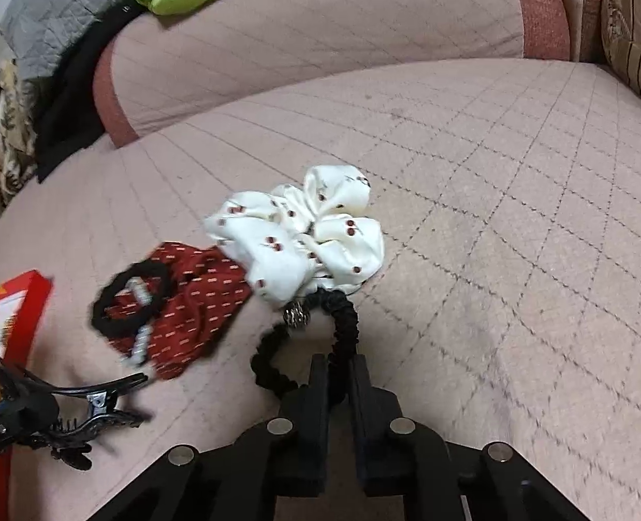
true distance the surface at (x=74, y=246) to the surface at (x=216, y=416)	0.281 m
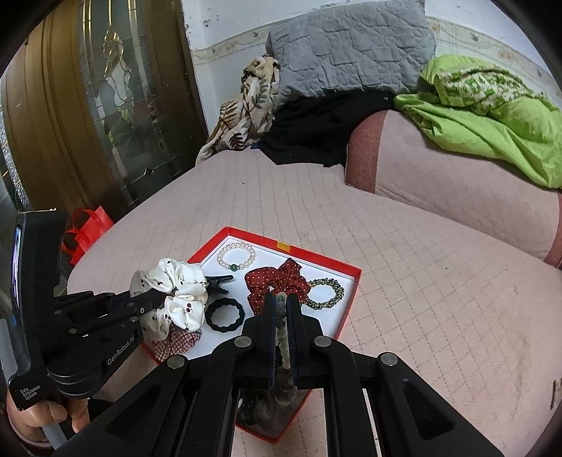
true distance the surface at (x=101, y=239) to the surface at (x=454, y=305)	0.870 m
